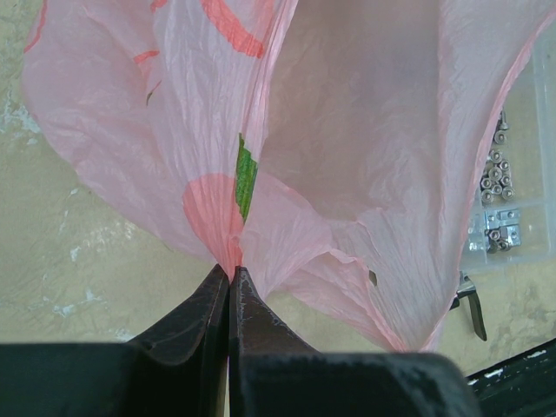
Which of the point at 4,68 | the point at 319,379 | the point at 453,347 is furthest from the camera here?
the point at 453,347

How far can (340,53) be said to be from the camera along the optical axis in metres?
0.319

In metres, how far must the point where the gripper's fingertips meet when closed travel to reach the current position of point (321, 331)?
0.211

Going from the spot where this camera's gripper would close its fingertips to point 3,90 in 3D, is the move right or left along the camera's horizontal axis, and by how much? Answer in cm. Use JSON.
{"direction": "left", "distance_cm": 20.5}

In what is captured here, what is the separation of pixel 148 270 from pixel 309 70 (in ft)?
0.715

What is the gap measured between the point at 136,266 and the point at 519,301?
1.154 feet

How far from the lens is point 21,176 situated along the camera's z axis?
11.43 inches

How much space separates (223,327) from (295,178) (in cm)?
22.3

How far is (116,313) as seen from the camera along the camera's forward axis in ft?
1.001

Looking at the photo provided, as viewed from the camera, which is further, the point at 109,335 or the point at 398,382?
the point at 109,335

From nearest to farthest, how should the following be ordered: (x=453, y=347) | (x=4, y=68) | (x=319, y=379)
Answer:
(x=319, y=379)
(x=4, y=68)
(x=453, y=347)

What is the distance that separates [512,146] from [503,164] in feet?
0.064

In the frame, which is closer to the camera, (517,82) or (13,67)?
(13,67)

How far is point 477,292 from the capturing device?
356mm

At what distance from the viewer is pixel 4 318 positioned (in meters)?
0.291

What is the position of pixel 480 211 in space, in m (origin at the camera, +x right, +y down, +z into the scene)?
(0.182, 0.003, 0.348)

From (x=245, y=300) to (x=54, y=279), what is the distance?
0.263m

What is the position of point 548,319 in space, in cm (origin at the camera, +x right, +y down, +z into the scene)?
(25.6, 10.5, 36.8)

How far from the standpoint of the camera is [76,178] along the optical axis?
0.297m

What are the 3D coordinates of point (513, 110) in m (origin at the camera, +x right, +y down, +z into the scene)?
(0.216, -0.090, 0.357)

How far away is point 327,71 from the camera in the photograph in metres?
0.321

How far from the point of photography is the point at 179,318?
0.089 m

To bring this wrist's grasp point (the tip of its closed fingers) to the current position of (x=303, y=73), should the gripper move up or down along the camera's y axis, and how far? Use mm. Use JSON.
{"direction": "up", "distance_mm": 141}

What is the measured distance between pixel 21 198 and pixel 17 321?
0.335 feet

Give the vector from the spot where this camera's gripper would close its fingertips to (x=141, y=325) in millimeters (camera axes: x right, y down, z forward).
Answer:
(-98, 74, 161)

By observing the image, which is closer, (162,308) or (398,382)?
(398,382)

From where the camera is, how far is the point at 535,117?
360mm
